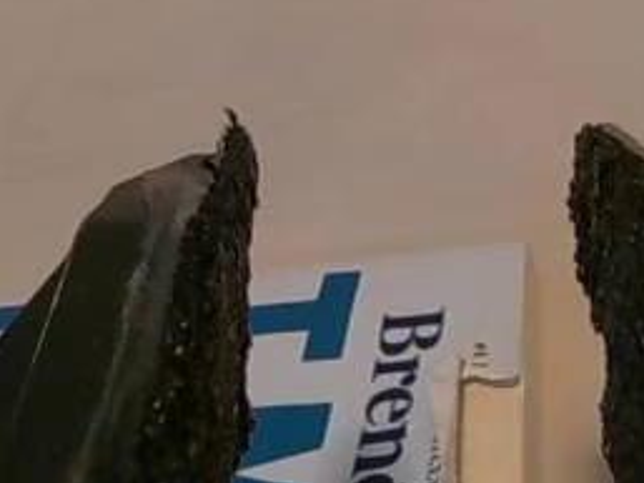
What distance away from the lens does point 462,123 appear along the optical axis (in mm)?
232

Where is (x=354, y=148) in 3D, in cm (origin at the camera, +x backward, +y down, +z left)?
(-24.0, -2.2, -0.7)

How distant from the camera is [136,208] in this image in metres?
0.083

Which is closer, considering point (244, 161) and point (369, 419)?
point (244, 161)

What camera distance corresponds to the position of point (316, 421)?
0.610 feet

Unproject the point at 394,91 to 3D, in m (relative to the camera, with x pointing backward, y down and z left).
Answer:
(-0.249, -0.037, -0.018)

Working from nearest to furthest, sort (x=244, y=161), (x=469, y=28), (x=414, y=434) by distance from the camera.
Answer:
1. (x=244, y=161)
2. (x=414, y=434)
3. (x=469, y=28)

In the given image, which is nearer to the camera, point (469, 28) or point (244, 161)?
point (244, 161)

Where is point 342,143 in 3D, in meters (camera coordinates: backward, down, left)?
(-0.244, -0.023, -0.005)

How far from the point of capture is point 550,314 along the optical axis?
0.190 metres

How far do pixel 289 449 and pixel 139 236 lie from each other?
0.110 metres

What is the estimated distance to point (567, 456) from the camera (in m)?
0.172

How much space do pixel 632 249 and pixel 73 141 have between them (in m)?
0.225

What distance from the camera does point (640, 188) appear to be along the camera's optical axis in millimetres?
93

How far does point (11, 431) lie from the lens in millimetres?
66

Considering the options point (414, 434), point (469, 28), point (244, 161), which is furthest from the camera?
point (469, 28)

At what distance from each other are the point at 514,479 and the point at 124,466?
0.385 feet

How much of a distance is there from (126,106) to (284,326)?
0.380 ft

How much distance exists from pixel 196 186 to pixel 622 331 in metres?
0.042

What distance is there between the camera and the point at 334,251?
0.720ft

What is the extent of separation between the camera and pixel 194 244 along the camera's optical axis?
82 millimetres

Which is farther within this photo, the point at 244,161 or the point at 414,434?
the point at 414,434
